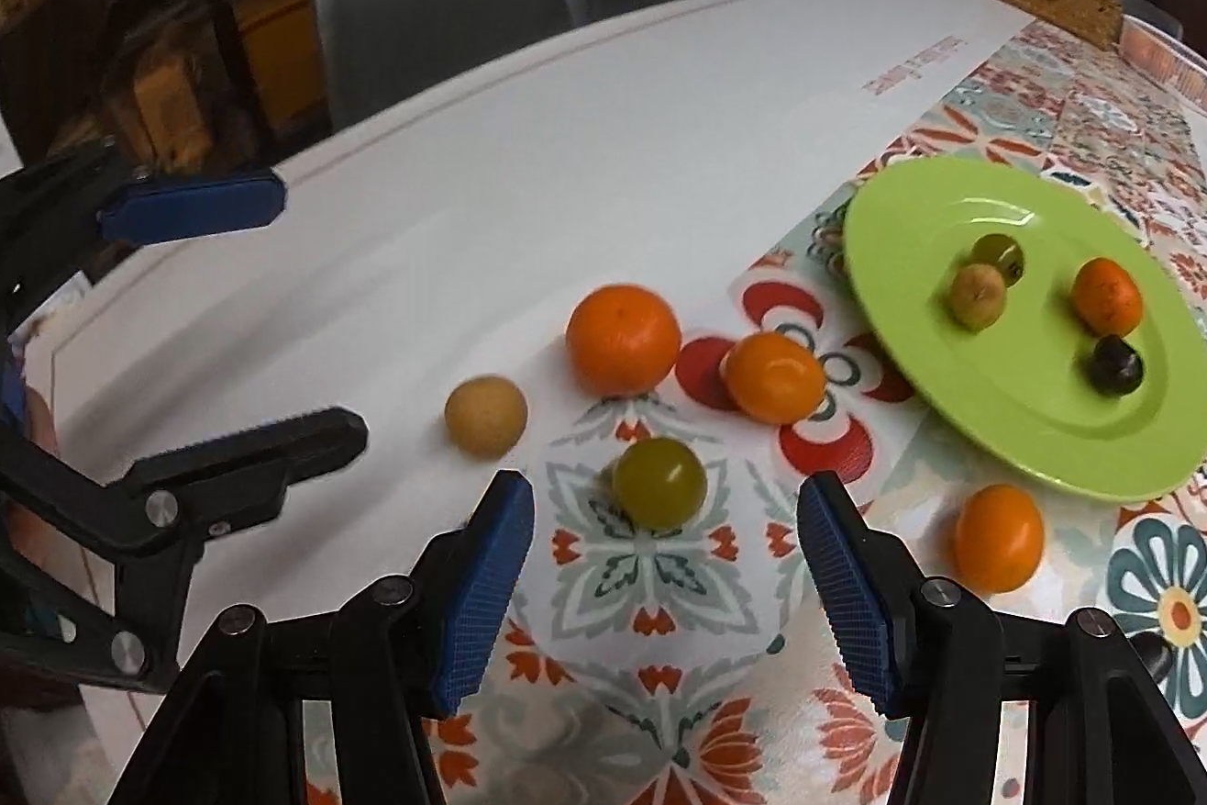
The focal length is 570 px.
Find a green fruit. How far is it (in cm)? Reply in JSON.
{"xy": [658, 478], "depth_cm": 16.1}
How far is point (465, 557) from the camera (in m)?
0.088
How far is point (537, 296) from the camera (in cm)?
23.7
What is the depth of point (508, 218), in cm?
27.4
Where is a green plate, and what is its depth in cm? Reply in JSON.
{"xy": [1053, 423], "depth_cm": 18.9}
